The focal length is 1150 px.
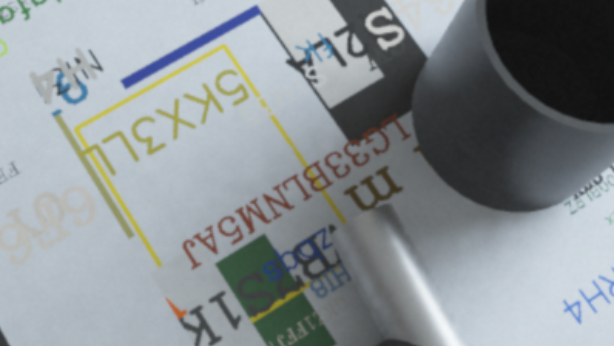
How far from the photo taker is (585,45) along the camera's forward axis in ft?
1.528

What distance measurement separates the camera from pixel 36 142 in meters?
0.442

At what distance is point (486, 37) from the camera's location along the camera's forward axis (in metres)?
0.376

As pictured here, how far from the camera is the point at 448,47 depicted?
0.414m

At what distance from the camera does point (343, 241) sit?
427 millimetres

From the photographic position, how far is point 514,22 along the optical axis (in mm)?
472

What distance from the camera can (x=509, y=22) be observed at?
0.472 meters
